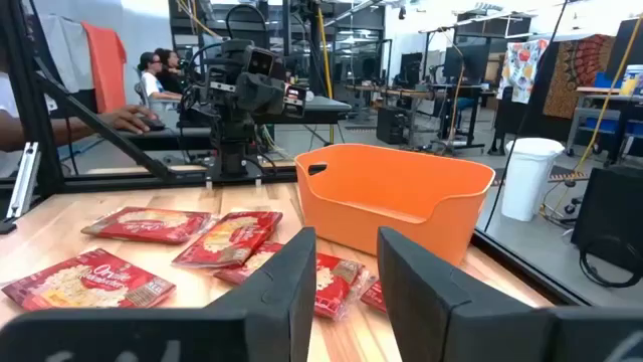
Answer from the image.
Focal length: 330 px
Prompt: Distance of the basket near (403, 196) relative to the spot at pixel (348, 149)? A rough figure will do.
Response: Approx. 0.14m.

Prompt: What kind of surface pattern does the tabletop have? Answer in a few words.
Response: Light wood grain

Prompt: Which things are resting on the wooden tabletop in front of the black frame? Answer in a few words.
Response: Red packets and an orange bin

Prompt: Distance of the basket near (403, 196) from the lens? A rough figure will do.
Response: Approx. 0.58m.

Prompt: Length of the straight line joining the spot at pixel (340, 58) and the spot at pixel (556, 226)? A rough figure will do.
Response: Approx. 3.68m.

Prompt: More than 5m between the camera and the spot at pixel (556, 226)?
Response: No.

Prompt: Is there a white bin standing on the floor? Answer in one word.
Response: Yes

